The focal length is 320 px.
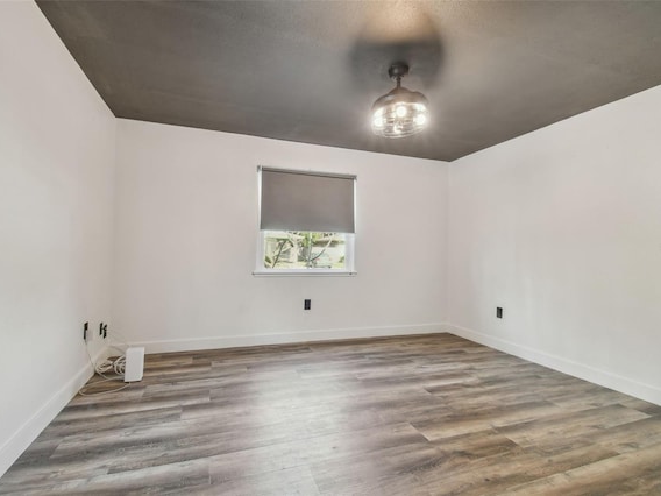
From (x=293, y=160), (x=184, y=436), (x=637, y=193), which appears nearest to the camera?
(x=184, y=436)

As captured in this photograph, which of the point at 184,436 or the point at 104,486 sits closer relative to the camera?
the point at 104,486

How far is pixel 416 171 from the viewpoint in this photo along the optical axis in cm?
421

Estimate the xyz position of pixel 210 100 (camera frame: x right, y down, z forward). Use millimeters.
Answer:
(-1005, -1229, 2653)

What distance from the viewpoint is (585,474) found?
60.0 inches

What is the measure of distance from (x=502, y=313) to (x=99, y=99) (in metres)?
4.36

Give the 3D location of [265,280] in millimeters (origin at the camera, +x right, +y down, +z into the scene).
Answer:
(-714, 354, 3517)

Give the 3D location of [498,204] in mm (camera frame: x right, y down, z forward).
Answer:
(1899, -493, 3603)

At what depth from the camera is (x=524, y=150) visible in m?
3.31

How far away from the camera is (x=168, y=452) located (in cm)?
163

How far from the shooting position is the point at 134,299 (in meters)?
3.09

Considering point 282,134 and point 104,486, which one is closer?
point 104,486

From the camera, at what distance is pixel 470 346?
3641 millimetres

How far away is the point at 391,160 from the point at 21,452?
403 centimetres

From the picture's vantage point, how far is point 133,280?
10.1 ft

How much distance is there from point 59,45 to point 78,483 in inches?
92.8

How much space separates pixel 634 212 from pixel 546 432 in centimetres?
180

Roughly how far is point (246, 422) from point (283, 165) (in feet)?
8.48

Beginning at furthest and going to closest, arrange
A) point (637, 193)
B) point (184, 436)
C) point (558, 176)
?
point (558, 176)
point (637, 193)
point (184, 436)

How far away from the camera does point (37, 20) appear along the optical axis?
165 cm

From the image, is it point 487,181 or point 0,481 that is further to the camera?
point 487,181

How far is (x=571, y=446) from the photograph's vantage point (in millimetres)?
1747

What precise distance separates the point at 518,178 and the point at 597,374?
1.93 meters
